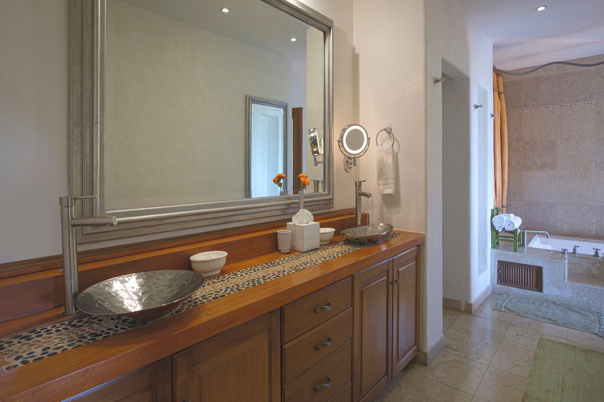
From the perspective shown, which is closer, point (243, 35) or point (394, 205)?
point (243, 35)

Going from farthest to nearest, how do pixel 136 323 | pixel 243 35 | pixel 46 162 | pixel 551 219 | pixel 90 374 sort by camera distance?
pixel 551 219 > pixel 243 35 > pixel 46 162 > pixel 136 323 > pixel 90 374

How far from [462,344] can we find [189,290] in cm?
225

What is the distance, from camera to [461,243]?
3010mm

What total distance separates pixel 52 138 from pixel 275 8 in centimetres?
135

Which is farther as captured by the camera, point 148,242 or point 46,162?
point 148,242

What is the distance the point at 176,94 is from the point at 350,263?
1092 mm

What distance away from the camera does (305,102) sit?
206cm

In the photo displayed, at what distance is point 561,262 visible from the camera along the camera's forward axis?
9.99 ft

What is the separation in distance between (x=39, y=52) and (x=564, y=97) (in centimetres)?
524

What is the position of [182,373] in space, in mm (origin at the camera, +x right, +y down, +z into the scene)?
(-328, 474, 888)

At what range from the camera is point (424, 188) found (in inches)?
84.7

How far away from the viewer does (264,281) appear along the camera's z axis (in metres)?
1.26

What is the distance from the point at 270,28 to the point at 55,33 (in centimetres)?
106

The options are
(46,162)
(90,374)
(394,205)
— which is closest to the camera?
(90,374)

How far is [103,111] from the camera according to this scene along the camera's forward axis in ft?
3.95

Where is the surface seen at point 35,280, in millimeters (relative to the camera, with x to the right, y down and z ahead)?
(-830, 250, 1008)

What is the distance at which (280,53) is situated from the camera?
1.90 metres

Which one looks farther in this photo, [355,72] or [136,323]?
[355,72]

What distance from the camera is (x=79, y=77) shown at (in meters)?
1.15

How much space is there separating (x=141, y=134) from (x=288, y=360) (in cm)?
107

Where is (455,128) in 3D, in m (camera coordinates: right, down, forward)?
(1.43, -0.67, 3.00)

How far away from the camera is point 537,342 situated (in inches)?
96.4
